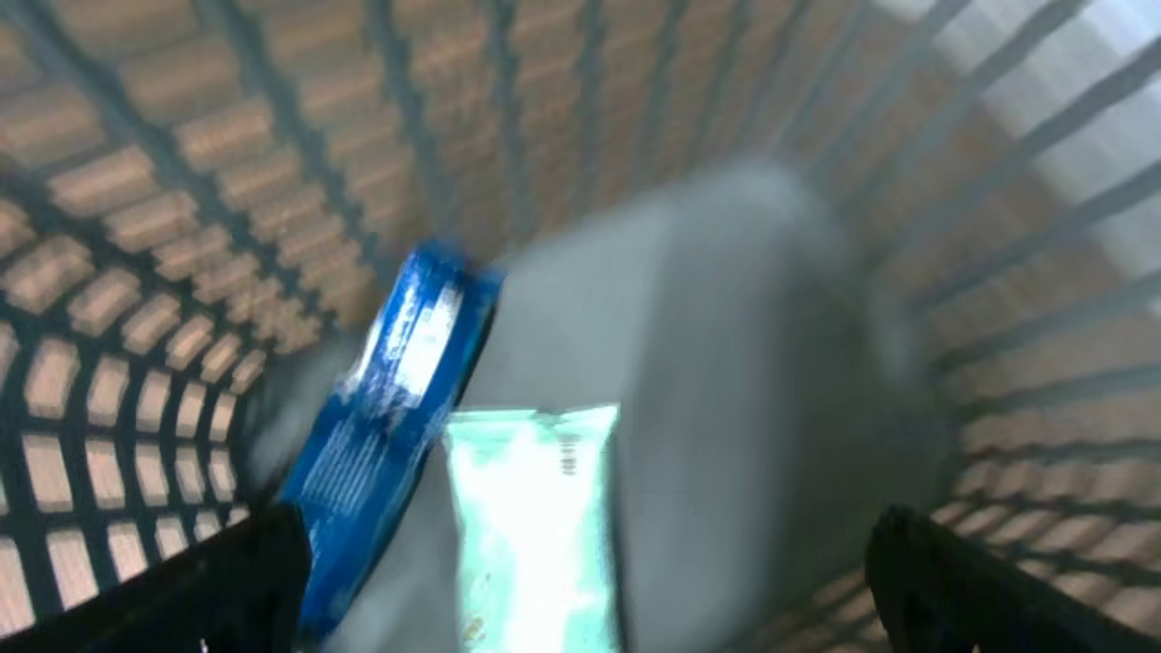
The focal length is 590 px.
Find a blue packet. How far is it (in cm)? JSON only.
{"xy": [381, 419], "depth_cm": 29.3}
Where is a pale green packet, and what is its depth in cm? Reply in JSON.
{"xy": [526, 454], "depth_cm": 28.8}
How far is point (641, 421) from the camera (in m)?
0.320
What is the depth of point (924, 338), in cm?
33.1
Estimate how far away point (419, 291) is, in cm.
28.9
